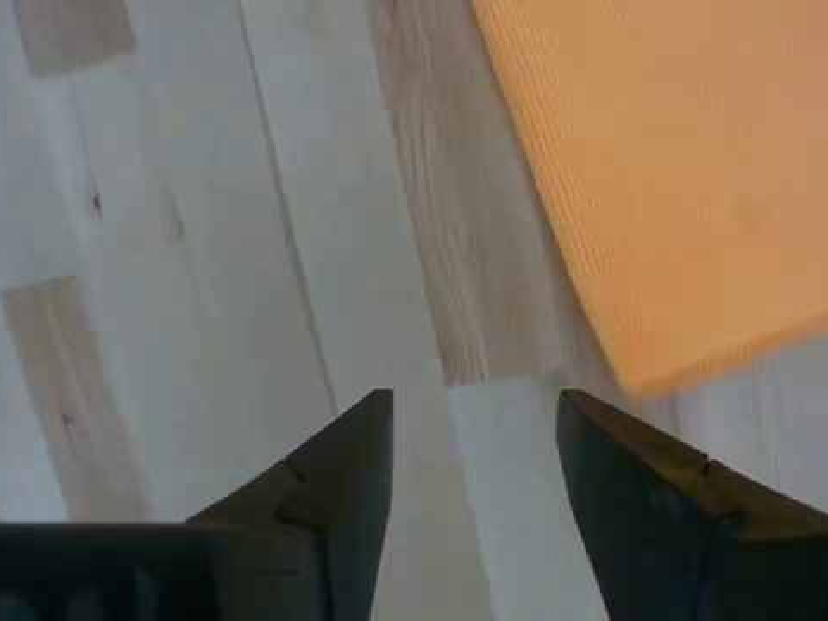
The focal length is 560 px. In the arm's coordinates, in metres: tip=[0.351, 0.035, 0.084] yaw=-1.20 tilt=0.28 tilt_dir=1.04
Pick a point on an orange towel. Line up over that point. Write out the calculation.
Orange towel: at (744, 128)
Spot straight below the gripper: (499, 330)
Error right in the picture ~ 0.077 m
Error up in the picture ~ 0.068 m
Picture right, in the arm's axes = (cos(yaw), sin(yaw)) = (cos(-1.20), sin(-1.20)) = (0.362, -0.932)
Picture up, in the arm's axes = (-sin(yaw), cos(yaw)) = (0.932, 0.362)
Move = error right * picture right + error up * picture up = 0.077 * (0.362, -0.932) + 0.068 * (0.932, 0.362) = (0.091, -0.047) m
Target = tip + move = (0.351, 0.035) + (0.091, -0.047) = (0.442, -0.012) m
Length of the move = sqrt(0.091**2 + (-0.047)**2) = 0.102 m
Lined up before the move (within 0.02 m)? 0.102 >= 0.02, so no
